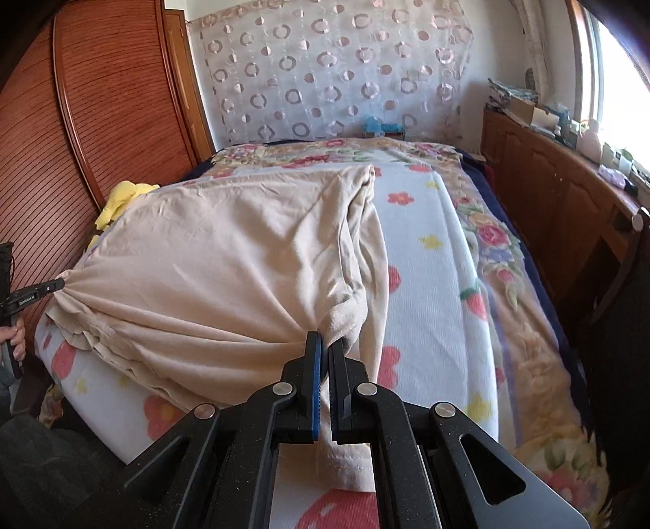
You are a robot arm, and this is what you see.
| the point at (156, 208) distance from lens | 382 mm |
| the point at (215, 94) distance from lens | 1650 mm |
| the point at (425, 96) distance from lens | 1423 mm |
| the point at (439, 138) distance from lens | 1639 mm |
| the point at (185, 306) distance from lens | 209 mm |
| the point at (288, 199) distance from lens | 322 mm |
